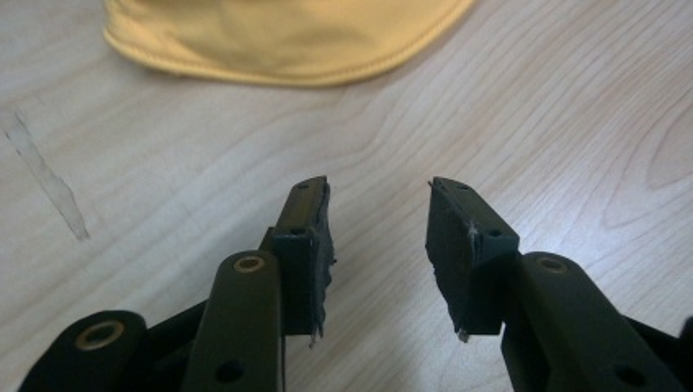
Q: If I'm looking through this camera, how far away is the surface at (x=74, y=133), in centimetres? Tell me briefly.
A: Along the camera's viewing axis, the surface at (x=74, y=133) is 16.0 cm out.
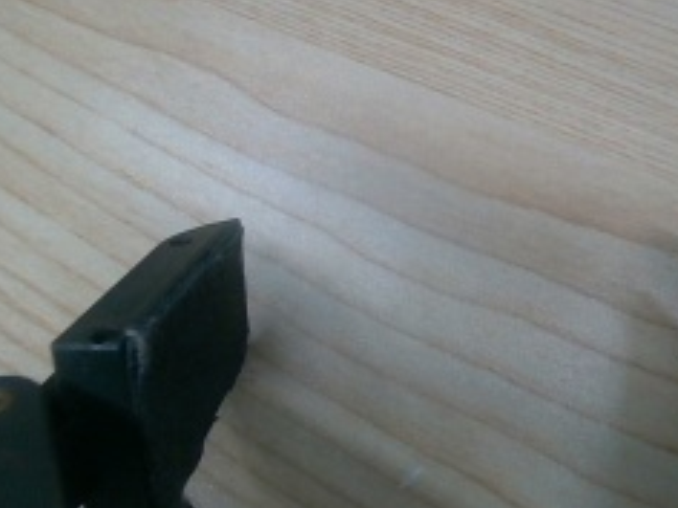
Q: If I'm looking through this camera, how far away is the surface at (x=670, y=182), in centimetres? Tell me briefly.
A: Along the camera's viewing axis, the surface at (x=670, y=182) is 11.1 cm out.
